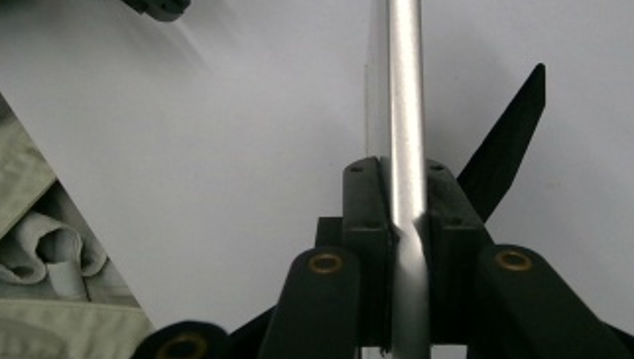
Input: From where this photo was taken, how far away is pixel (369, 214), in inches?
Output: around 3.2 in
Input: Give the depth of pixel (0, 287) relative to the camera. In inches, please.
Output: around 12.6 in
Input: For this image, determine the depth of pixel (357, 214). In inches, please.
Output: around 3.3 in
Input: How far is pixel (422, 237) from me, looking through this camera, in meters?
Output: around 0.078 m
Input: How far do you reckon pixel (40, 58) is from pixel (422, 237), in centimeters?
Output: around 34.2 cm
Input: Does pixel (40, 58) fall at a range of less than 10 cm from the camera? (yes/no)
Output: no
